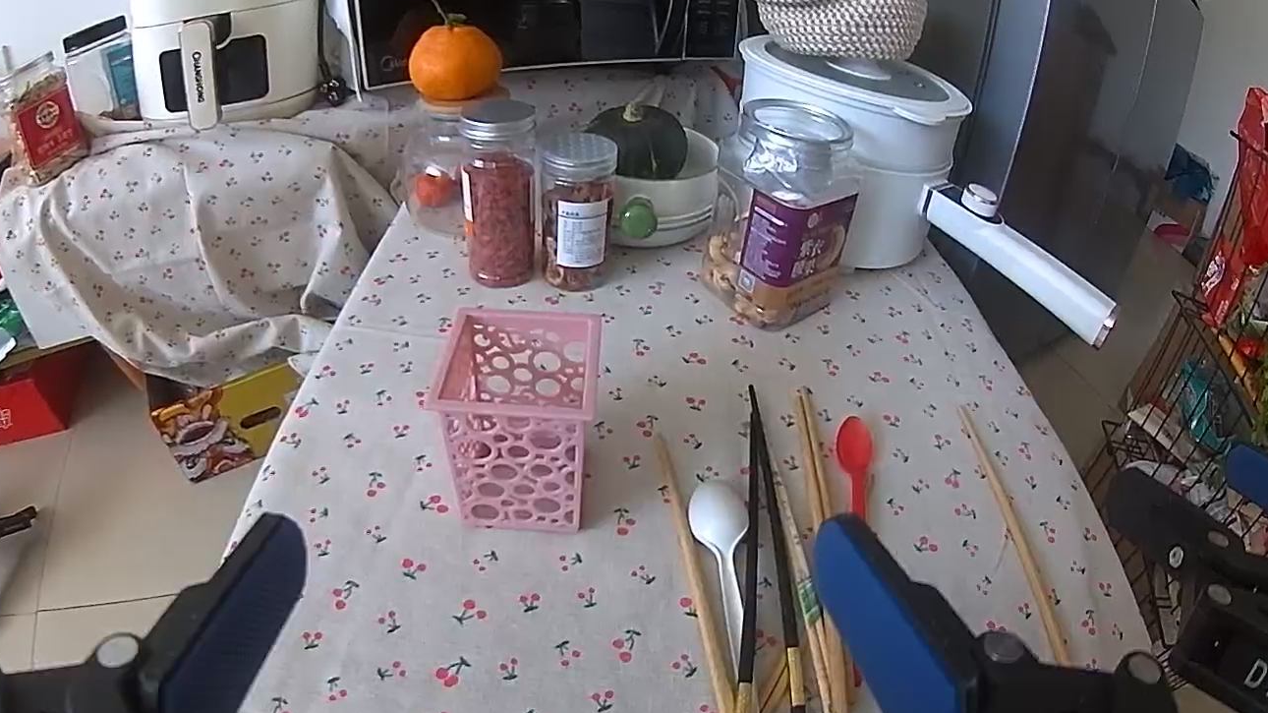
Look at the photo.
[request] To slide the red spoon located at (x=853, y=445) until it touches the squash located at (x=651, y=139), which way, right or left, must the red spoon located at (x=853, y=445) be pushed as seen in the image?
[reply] left
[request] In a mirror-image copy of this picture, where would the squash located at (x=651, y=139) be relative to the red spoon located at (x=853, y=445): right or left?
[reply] right
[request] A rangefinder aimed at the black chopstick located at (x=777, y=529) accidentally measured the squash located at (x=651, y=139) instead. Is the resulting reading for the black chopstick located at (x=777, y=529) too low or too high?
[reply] too high
